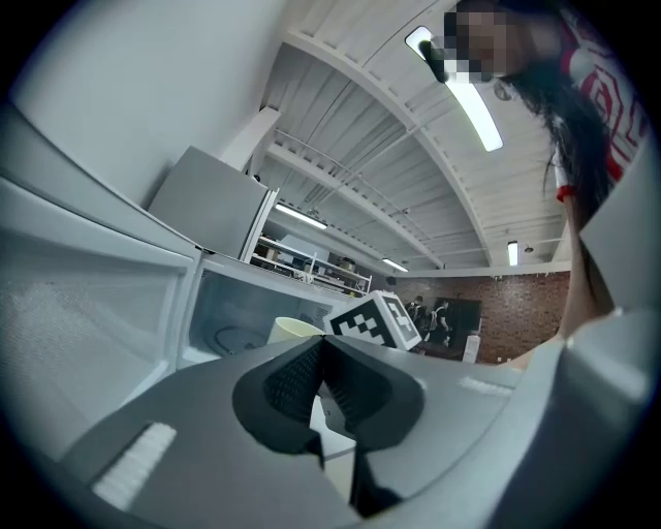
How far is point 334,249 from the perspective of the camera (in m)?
4.408

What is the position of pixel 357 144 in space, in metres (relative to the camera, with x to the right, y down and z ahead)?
(0.387, -1.535, 1.731)

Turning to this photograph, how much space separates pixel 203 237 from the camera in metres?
0.590

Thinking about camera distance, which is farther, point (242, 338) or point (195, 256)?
point (242, 338)

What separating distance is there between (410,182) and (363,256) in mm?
2708

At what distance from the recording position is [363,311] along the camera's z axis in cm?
14.9

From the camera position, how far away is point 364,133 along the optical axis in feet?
5.151

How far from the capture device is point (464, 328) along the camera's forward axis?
2.707 meters

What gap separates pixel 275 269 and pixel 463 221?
376.2 cm

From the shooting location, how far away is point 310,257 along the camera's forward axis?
3.674 metres

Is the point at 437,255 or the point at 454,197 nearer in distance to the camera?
the point at 454,197

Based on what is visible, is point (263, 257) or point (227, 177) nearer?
point (227, 177)

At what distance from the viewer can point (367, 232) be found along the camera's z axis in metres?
3.940

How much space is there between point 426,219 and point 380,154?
1.874 metres

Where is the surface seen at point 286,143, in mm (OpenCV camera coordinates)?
(-611, -1759, 1942)

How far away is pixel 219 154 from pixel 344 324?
1.686 meters

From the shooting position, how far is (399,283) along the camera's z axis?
14.769 feet

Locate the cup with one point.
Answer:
(298,332)
